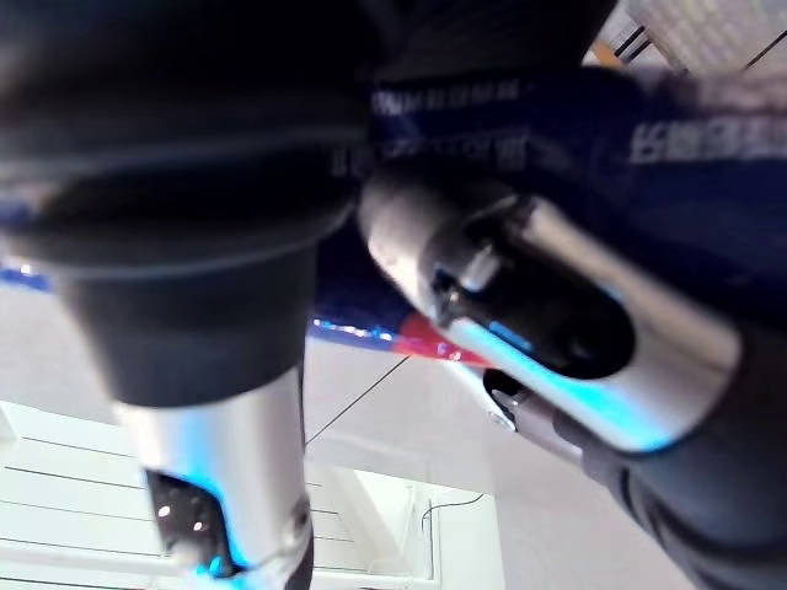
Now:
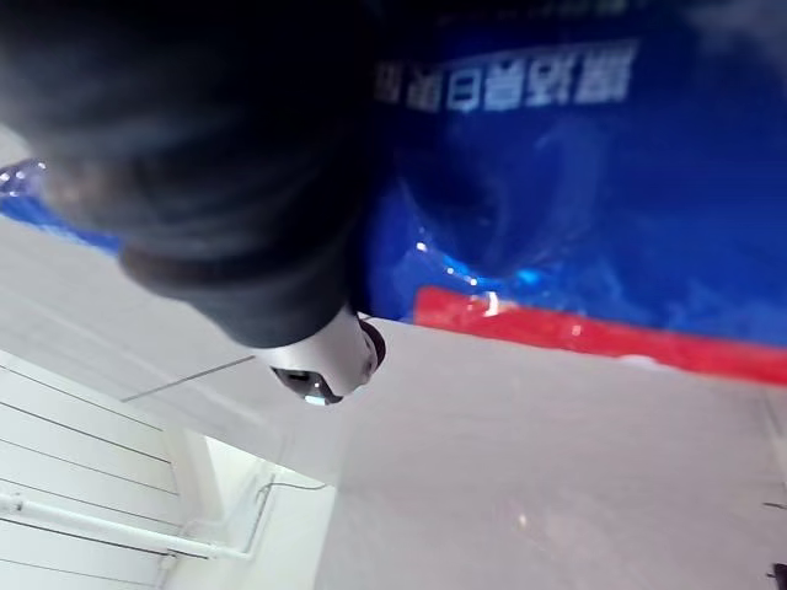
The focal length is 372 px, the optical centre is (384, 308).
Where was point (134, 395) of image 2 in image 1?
hidden
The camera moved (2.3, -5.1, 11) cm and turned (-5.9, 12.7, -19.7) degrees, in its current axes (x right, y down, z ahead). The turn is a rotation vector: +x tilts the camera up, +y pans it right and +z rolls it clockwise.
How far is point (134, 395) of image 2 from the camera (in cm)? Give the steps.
In image 1: hidden, so can't triangulate
Depth ≈ 71.2 cm
